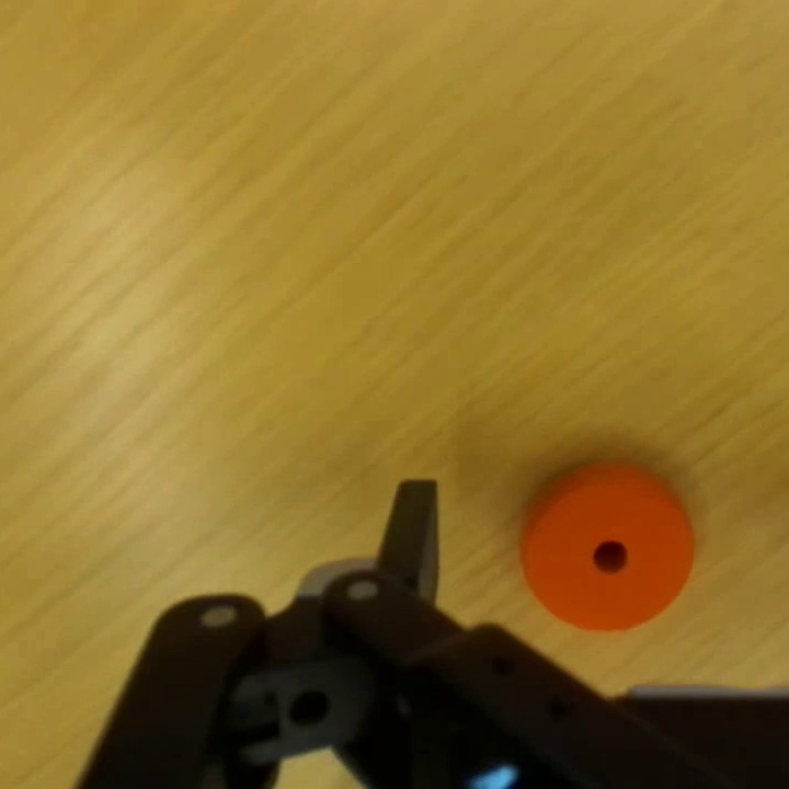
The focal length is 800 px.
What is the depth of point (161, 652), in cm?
10.0
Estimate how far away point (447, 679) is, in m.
0.089
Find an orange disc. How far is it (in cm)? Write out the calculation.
Location: (605, 544)
Edges: (522, 547), (693, 547)
Span in pixels = 693 - 522 = 171 px
True span ≈ 3.7 cm
Depth = focal length × true span / span in pixels = 800 × 3.7 / 171 = 17.3 cm
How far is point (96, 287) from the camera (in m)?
0.166
